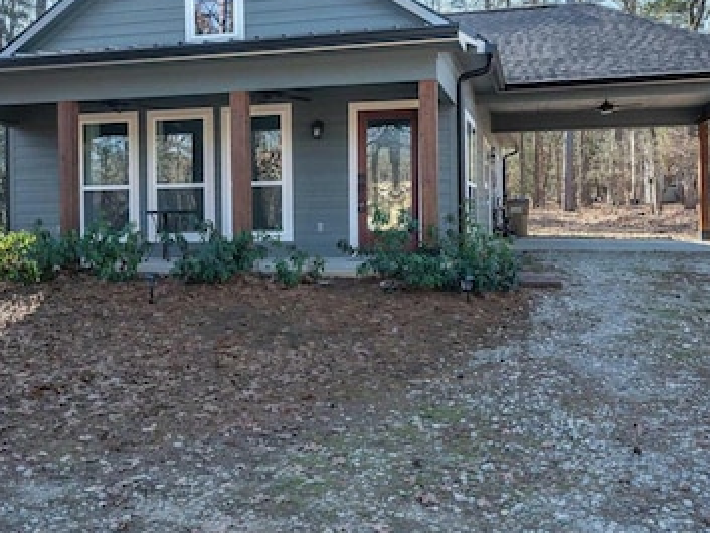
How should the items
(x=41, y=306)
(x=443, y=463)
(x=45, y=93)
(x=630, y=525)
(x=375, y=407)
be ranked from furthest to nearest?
(x=45, y=93)
(x=41, y=306)
(x=375, y=407)
(x=443, y=463)
(x=630, y=525)

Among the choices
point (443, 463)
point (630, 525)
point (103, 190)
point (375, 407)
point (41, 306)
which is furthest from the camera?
point (103, 190)

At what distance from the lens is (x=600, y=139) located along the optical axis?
34.3m

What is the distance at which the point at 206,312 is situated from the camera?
289 inches

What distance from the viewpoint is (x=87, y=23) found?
1122cm

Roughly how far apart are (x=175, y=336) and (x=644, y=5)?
23.2m

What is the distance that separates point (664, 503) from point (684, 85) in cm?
889

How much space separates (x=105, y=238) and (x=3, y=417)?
388cm

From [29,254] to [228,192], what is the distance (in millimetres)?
3218

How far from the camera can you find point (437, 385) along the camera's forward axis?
5585 mm

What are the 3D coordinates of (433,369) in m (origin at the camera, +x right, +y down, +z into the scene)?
(0.62, 0.81, 5.94)

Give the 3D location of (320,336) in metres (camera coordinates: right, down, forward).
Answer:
(-0.32, 0.63, 6.66)

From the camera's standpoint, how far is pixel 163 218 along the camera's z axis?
1105 centimetres

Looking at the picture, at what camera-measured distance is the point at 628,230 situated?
1817 cm

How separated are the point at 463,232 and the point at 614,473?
4747mm

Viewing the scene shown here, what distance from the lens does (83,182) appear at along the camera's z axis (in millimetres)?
11157

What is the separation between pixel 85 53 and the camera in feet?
28.4

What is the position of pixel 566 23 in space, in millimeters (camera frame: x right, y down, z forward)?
(4134, -4786, 14073)

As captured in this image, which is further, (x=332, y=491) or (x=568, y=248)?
(x=568, y=248)

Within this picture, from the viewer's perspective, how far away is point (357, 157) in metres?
10.6

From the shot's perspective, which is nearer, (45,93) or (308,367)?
(308,367)

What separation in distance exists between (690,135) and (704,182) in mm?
13528

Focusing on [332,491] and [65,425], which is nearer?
[332,491]
